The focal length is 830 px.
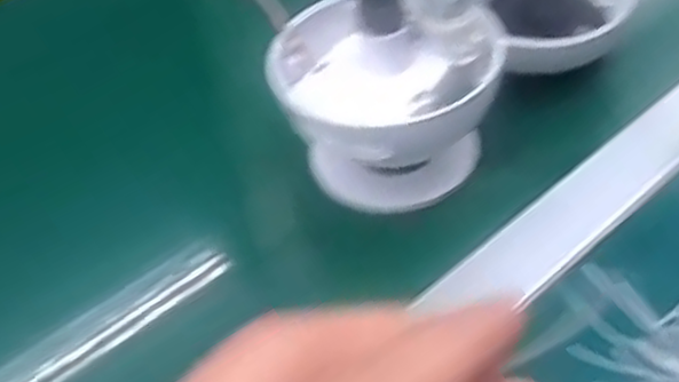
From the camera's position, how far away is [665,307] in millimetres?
391

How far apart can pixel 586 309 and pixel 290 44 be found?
0.210m

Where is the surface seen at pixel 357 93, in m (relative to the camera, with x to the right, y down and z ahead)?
(0.010, -0.051, 0.438)

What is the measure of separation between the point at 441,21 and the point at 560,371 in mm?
187

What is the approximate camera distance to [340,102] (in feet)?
1.431

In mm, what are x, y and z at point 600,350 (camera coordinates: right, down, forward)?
(122, 75, 379)

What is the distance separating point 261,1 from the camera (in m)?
0.452

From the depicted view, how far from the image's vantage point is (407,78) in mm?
437

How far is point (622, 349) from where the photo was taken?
1.239 feet

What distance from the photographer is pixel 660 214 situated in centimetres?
43.0

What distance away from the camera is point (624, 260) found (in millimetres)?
413

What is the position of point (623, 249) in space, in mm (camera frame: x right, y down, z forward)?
(146, 30, 417)

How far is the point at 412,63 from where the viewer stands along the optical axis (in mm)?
437

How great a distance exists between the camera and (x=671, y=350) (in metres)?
0.374

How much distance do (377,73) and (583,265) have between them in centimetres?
14.6
